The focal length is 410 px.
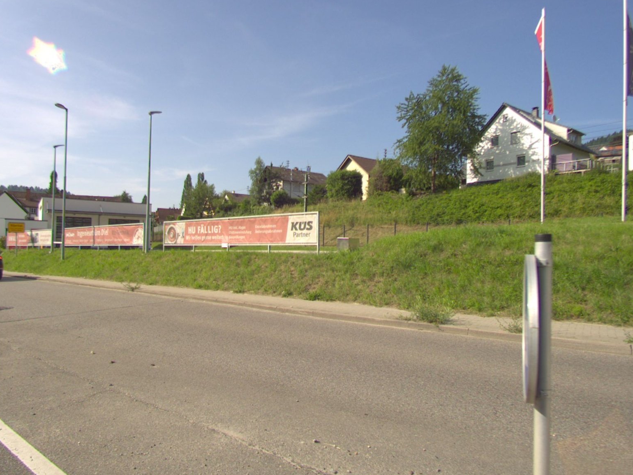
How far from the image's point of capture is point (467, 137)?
45.6 meters

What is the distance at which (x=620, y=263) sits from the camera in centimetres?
814

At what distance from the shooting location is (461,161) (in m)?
47.8

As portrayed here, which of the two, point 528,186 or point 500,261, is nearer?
point 500,261

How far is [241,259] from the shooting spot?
40.5ft

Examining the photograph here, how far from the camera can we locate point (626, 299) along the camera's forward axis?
7.32 m

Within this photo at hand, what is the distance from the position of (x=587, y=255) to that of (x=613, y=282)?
3.00 feet

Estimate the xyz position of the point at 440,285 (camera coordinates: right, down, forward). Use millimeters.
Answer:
(2198, 830, 7566)

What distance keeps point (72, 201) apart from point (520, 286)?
175 feet

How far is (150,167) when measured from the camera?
17.1 metres

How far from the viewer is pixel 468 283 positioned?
872 cm

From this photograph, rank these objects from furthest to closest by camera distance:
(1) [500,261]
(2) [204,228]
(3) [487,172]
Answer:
(3) [487,172]
(2) [204,228]
(1) [500,261]

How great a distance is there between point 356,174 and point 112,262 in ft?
156

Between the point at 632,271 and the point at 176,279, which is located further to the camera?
the point at 176,279

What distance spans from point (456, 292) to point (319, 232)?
4917 mm

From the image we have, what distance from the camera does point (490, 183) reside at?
1638 inches

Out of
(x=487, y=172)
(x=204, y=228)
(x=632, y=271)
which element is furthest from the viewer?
(x=487, y=172)

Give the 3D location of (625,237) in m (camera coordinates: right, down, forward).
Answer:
(6.18, -0.01, 8.86)

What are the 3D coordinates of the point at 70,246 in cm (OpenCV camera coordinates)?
(-1214, 46, 1922)

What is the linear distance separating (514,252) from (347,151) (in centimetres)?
6108

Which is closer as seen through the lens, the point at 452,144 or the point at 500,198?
the point at 500,198

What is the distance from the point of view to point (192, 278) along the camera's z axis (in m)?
10.6

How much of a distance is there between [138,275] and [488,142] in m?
48.1
